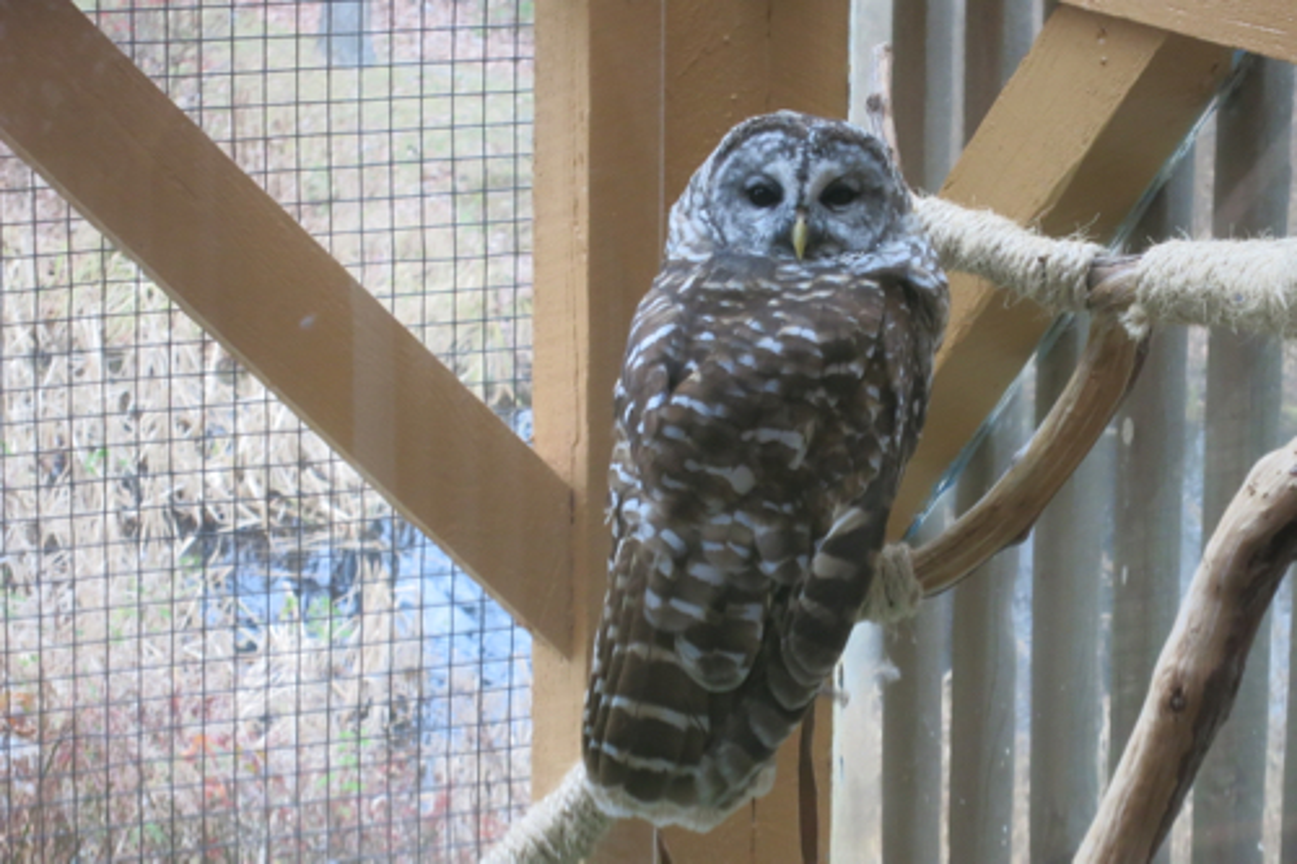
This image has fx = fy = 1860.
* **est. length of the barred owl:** 44cm.
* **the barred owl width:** 17cm.
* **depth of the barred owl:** 113cm.
